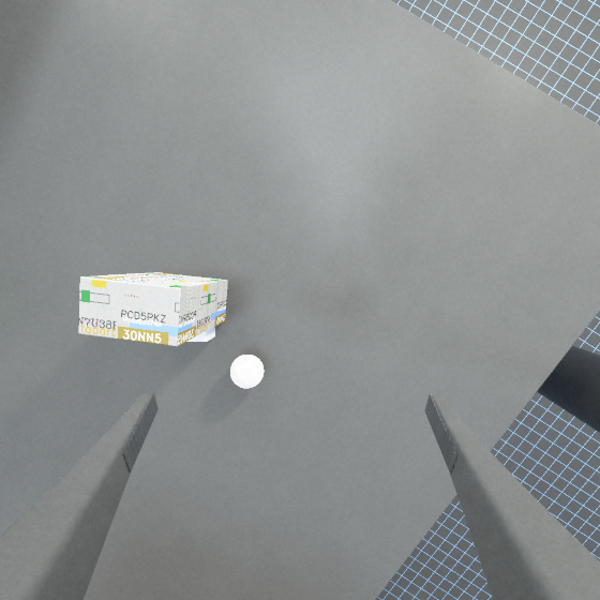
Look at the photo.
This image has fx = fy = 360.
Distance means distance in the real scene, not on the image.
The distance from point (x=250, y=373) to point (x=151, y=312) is 6 inches.
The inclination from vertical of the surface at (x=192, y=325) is 0°.
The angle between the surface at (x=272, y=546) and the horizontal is 0°.
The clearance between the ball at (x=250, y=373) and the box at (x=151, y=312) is 2 inches.
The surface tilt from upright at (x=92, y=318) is 90°.
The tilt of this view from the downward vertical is 8°.
